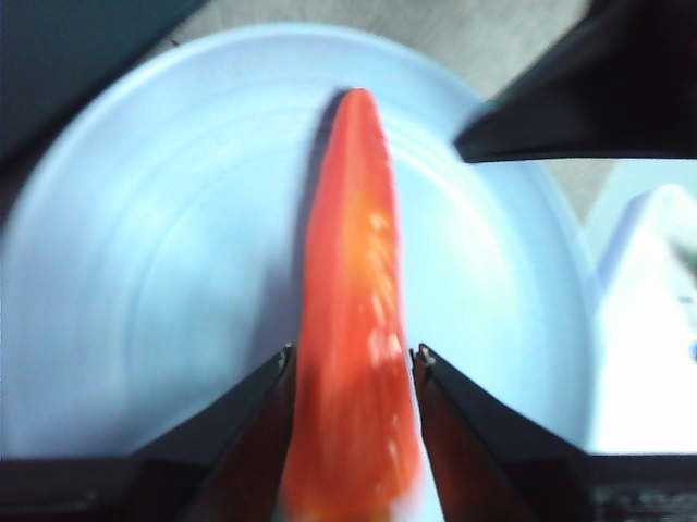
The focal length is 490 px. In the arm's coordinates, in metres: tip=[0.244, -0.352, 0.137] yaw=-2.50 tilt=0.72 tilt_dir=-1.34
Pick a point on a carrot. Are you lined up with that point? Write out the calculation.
Carrot: pixel (350, 359)
Spot straight below the gripper: (334, 385)
Gap right in the image ≈ 0.005 m
Gap up in the image ≈ 0.008 m
Image right, in the arm's axes = (cos(yaw), sin(yaw)) = (cos(-2.50), sin(-2.50)) = (-0.801, -0.598)
Image up, in the arm's axes = (-sin(yaw), cos(yaw)) = (0.598, -0.801)
Move = gap right × image right + gap up × image up = 0.005 × (-0.801, -0.598) + 0.008 × (0.598, -0.801) = (0.001, -0.009) m
New position = tip + move = (0.244, -0.352) + (0.001, -0.009) = (0.245, -0.361) m
Distance to move = √(0.001² + (-0.009)²) = 0.009 m
Lined up (within 0.02 m)? 0.009 < 0.02, so yes
